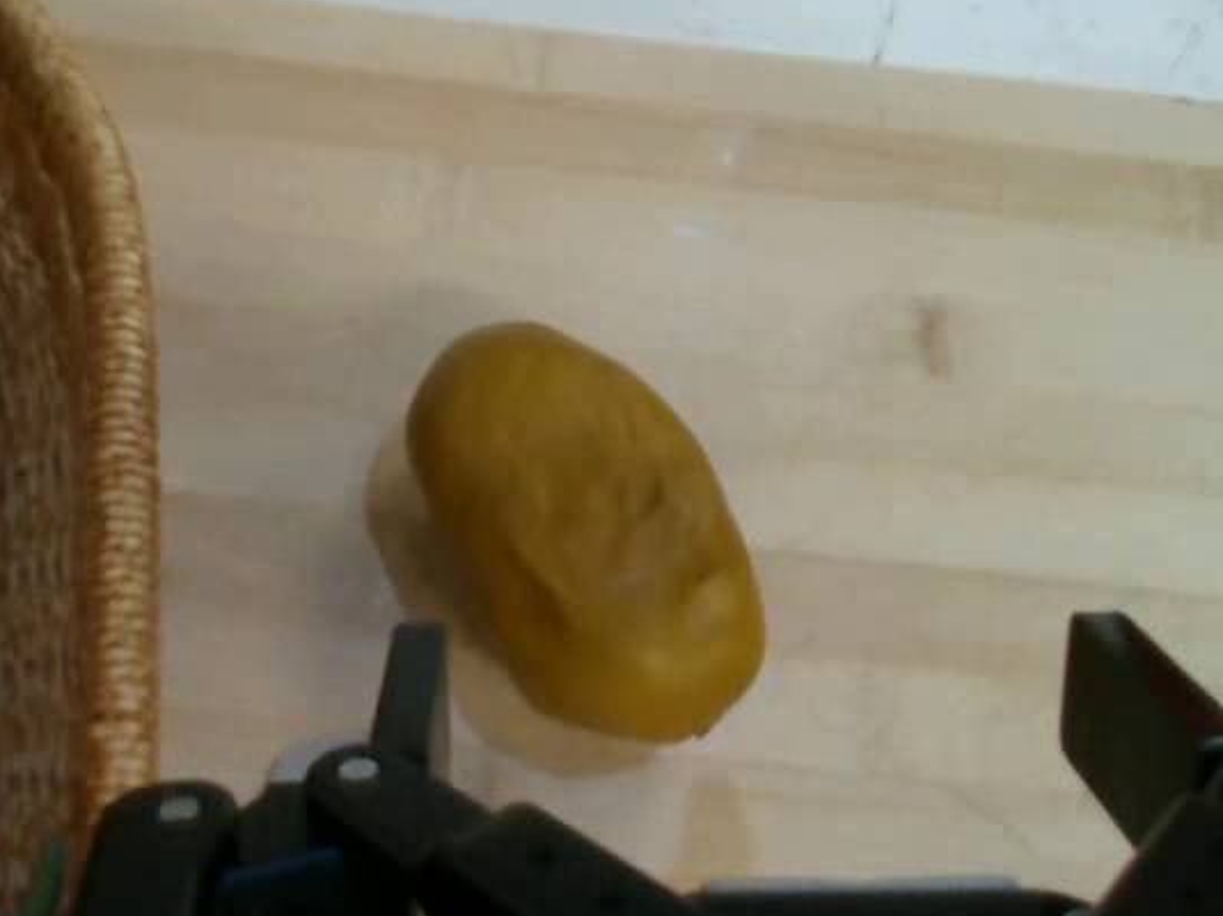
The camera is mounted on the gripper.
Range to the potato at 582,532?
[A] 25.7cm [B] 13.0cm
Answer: A
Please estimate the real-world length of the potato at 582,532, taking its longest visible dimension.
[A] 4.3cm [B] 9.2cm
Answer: B
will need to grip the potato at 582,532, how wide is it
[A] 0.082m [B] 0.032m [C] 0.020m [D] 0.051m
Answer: D
